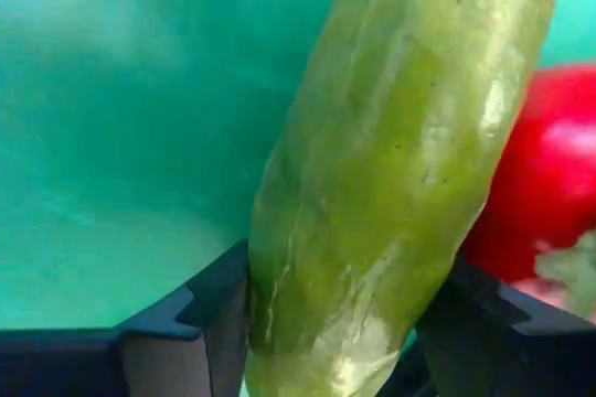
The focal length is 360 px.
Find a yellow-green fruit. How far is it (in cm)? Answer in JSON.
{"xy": [371, 197], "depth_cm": 7.0}
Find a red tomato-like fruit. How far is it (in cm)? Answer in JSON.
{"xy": [587, 127], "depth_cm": 9.5}
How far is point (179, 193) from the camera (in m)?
0.117
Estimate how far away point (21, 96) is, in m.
0.097
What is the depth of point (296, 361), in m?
0.082
